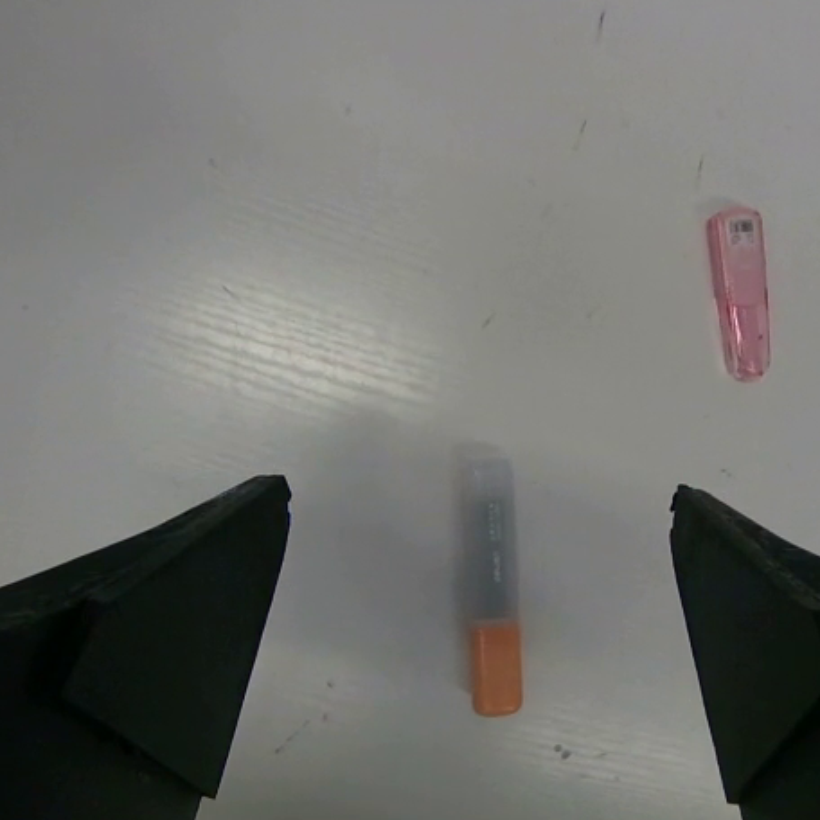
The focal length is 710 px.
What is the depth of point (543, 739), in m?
0.340
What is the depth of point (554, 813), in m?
0.342
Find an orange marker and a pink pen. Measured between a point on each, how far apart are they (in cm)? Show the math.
Orange marker: at (486, 473), depth ≈ 33.3 cm
Pink pen: at (738, 227), depth ≈ 34.6 cm
Offset across the image ≈ 17.2 cm
Depth offset = 34.6 - 33.3 = 1.3 cm
Total distance = √(offset across the image² + depth offset²) = √(17.2² + 1.3²) = 17.2 cm
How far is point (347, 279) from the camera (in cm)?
32.0
